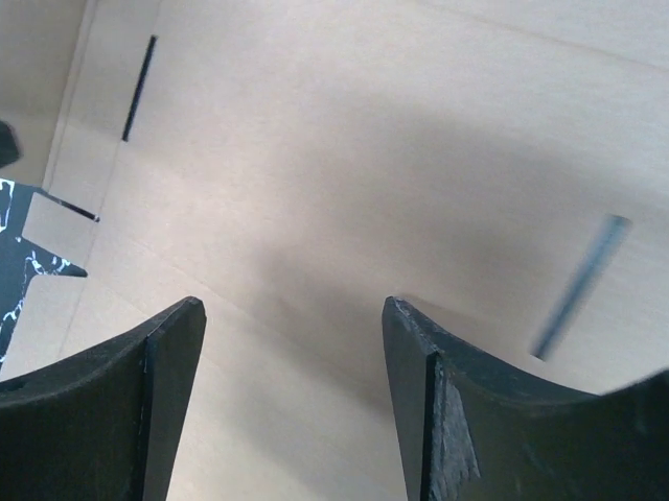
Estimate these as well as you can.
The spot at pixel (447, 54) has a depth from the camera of 0.15 m.
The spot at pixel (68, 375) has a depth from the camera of 0.08 m.
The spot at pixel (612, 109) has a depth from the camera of 0.14 m.
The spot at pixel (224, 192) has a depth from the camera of 0.19 m.
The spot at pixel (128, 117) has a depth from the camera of 0.21 m.
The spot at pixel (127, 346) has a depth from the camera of 0.09 m.
